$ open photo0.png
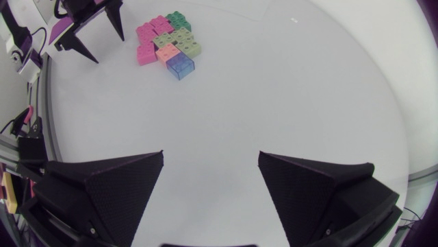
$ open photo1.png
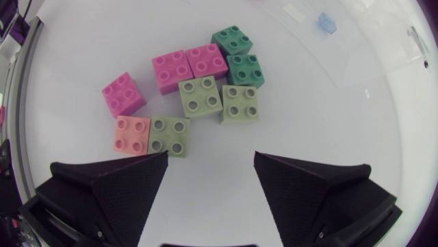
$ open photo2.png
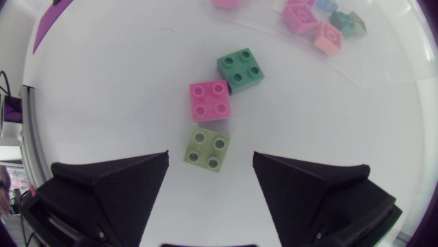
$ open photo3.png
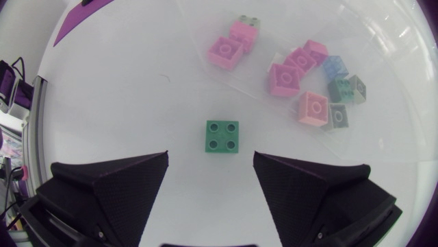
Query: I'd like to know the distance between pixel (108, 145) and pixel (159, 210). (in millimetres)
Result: 102
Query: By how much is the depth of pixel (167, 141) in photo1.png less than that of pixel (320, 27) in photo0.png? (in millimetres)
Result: 212
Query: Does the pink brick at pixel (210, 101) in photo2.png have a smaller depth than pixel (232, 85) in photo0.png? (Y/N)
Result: Y.
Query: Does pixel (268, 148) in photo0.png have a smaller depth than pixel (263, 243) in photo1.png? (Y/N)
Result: N.
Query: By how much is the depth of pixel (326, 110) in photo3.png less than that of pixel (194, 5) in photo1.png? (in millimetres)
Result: 27
